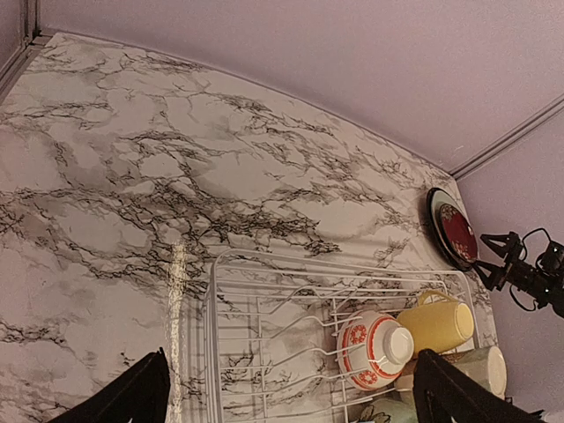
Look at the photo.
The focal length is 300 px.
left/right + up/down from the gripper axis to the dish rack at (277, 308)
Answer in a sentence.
Go 0.015 m to the left and 0.164 m down.
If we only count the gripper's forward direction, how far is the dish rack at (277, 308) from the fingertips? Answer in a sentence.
That'd be 0.214 m.
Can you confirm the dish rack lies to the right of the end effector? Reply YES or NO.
NO.
